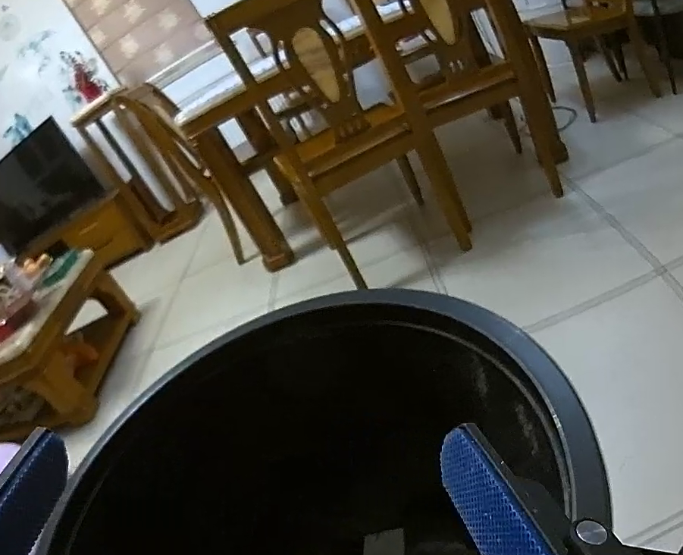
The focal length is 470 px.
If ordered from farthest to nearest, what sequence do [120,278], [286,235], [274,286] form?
[120,278] → [286,235] → [274,286]

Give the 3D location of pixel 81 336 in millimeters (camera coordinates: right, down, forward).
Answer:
(-1250, 278, 2021)

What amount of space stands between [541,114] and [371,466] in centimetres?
156.4

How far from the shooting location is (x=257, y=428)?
284 mm

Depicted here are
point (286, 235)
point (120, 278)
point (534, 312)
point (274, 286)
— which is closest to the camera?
point (534, 312)

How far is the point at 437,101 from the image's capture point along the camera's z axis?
137.3 centimetres

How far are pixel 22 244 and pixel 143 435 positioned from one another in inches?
147.91

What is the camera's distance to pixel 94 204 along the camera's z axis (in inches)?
116.08

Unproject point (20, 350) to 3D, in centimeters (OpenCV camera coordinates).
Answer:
(-114.8, 25.6, 140.1)

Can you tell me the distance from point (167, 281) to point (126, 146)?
125.9cm

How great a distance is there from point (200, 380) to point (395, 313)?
0.396 ft

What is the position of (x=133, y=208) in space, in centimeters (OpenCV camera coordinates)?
(-141.0, -49.2, 299.7)

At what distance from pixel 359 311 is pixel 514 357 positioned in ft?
0.303

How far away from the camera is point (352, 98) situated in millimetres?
1254

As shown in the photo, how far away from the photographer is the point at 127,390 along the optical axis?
1.690 metres

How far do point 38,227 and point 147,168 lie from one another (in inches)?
40.34

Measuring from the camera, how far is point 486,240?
1.517m

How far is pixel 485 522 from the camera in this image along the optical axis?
0.089 meters

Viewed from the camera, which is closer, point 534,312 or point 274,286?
point 534,312

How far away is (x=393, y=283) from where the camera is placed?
5.063ft

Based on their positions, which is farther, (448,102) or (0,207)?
(0,207)

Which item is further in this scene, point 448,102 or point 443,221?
point 443,221

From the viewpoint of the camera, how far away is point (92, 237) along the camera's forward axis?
2978 millimetres
